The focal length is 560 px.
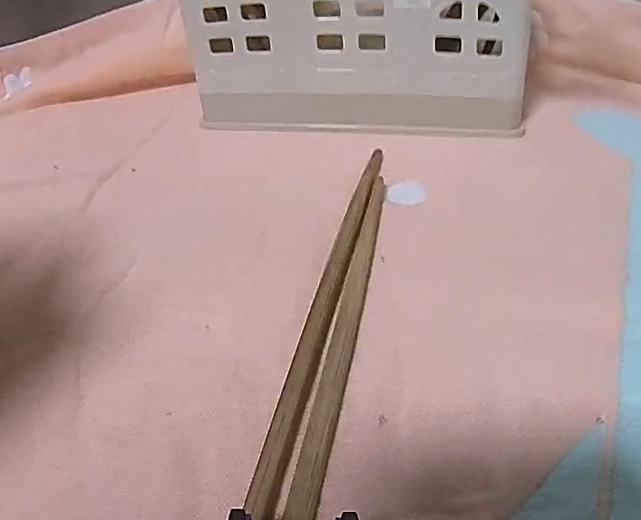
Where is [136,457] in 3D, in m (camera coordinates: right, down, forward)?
(-0.055, 0.058, 0.153)

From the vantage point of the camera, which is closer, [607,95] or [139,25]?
[607,95]

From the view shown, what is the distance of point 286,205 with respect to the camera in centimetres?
25.5

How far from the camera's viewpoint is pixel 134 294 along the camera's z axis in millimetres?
212

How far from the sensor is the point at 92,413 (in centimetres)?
16.7

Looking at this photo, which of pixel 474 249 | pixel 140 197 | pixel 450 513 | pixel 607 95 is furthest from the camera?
pixel 607 95

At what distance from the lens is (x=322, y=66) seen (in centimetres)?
29.6

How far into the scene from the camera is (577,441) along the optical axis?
0.148 meters

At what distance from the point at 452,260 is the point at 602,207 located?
0.096 meters

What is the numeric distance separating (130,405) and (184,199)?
12.4 cm

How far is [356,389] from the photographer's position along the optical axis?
0.552 ft

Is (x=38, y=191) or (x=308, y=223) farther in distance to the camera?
(x=38, y=191)

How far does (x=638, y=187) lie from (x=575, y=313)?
0.402ft

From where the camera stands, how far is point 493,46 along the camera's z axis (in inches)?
11.01

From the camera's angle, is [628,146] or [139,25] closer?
[628,146]

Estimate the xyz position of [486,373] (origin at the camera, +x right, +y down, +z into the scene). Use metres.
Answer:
(0.053, 0.035, 0.171)

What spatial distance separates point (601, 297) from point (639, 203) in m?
0.089

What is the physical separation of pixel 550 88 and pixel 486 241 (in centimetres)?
21.0

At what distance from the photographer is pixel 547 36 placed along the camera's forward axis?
373 millimetres

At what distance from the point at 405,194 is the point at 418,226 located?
0.088ft

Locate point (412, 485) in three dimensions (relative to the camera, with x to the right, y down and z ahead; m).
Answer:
(0.026, 0.060, 0.141)

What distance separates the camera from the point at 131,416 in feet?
0.542

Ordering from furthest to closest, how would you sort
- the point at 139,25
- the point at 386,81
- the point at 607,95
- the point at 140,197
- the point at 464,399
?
the point at 139,25 → the point at 607,95 → the point at 386,81 → the point at 140,197 → the point at 464,399
